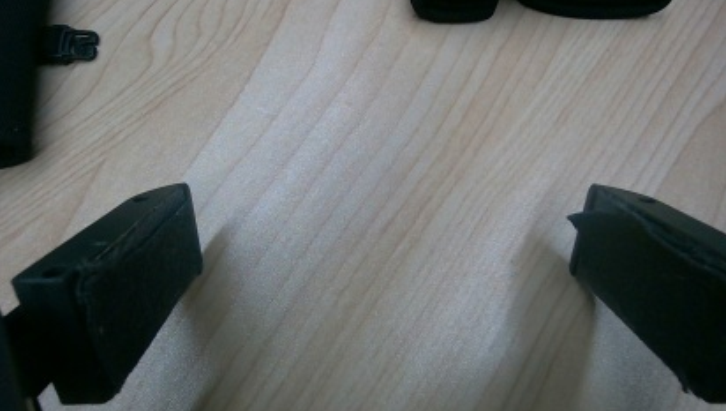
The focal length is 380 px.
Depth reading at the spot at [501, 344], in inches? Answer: Somewhere near 3.5 inches.
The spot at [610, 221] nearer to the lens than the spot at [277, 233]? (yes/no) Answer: yes
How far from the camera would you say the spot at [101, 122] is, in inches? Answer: The spot at [101, 122] sits about 4.4 inches away.
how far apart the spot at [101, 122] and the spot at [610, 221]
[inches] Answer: Around 5.3 inches.
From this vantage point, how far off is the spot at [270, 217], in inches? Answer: The depth is 4.0 inches.
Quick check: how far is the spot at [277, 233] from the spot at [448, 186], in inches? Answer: Straight line: 1.9 inches.
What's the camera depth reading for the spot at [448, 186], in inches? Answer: Close to 4.1 inches.
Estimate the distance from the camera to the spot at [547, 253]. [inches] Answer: Roughly 3.8 inches.
